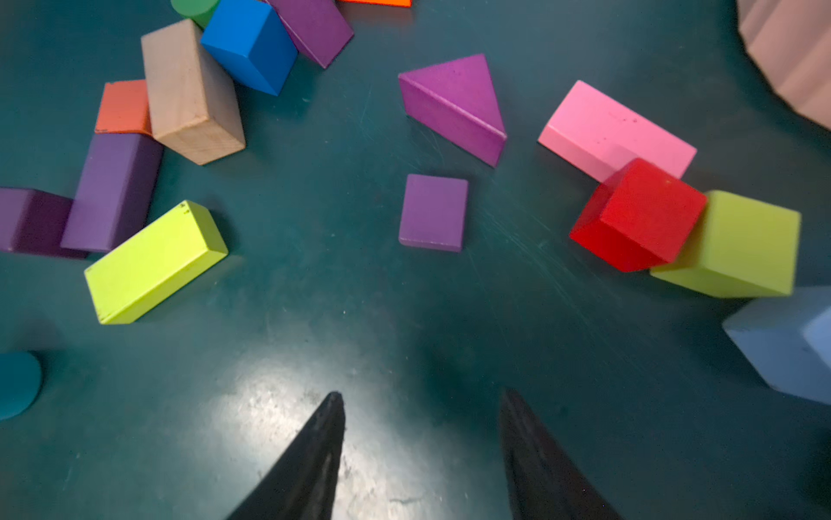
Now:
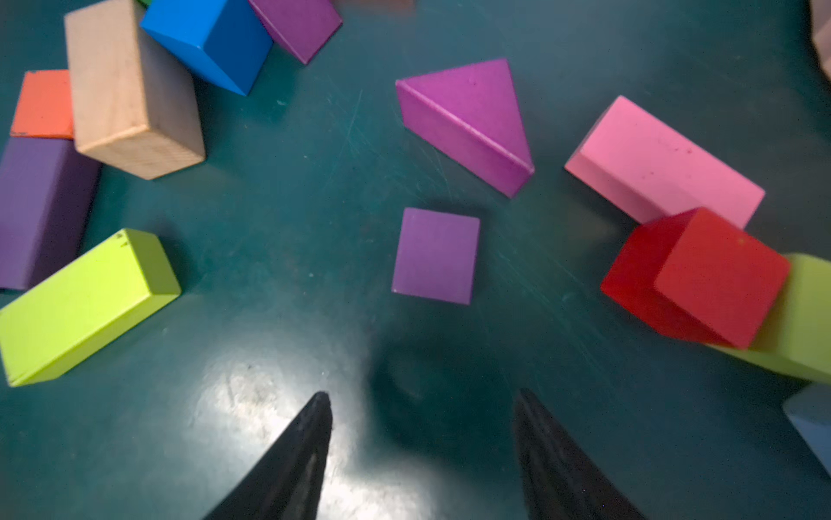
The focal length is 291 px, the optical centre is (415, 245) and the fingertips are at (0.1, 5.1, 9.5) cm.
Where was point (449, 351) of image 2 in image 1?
[447, 290]
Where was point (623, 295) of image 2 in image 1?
[585, 236]
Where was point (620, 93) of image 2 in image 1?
[583, 80]
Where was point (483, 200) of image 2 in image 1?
[472, 171]
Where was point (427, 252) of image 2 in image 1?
[426, 207]
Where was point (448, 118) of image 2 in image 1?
[439, 101]
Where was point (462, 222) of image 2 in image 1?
[454, 183]
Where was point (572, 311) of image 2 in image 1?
[547, 255]
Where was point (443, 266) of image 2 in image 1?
[439, 218]
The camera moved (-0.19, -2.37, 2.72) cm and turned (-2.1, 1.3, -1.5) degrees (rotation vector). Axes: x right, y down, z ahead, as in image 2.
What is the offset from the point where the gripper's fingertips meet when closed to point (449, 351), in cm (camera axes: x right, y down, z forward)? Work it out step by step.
Same point in image 1: (447, 290)
Lens distortion: small
With the camera's turn undone = (447, 290) rotated by (2.1, -1.3, 1.5) degrees = (439, 280)
Parallax in y = 280 - 351 = -71 px
Pixels from centre = 280 - 245 = 35 px
Depth = (focal length · move down - pixels from centre · move ahead) / parallax = (291 · (-2.37) - 35 · 2.72) / (-71) = (-689.67 - 95.2) / (-71) = -784.87 / (-71) = 11.1 cm
Right of the camera ≈ 1.3 cm
Down from the camera ≈ 3.8 cm
From the fingertips = (right, down, depth) - fingertips = (1.3, 3.8, 11.1) - (0.1, 5.1, 9.5) = (1.2, -1.3, 1.6) cm
Between the fingers? no
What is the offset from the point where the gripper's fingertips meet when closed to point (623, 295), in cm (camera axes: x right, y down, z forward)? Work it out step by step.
Same point in image 1: (585, 236)
Lens distortion: small
With the camera's turn undone = (585, 236) rotated by (2.1, -1.3, 1.5) degrees = (577, 230)
Parallax in y = 230 - 295 = -65 px
Pixels from centre = 230 - 245 = -15 px
Depth = (focal length · move down - pixels from centre · move ahead) / parallax = (291 · (-2.37) - (-15) · 2.72) / (-65) = (-689.67 - (-40.8)) / (-65) = -648.87 / (-65) = 10.0 cm
Right of the camera = (x - centre x) · depth / focal length = (623 - 415) · 10.0 / 291 = 7.1 cm
Down from the camera = (y - centre y) · depth / focal length = (295 - 245) · 10.0 / 291 = 1.7 cm
From the fingertips = (right, down, depth) - fingertips = (7.1, 1.7, 10.0) - (0.1, 5.1, 9.5) = (7.0, -3.4, 0.5) cm
Between the fingers? no
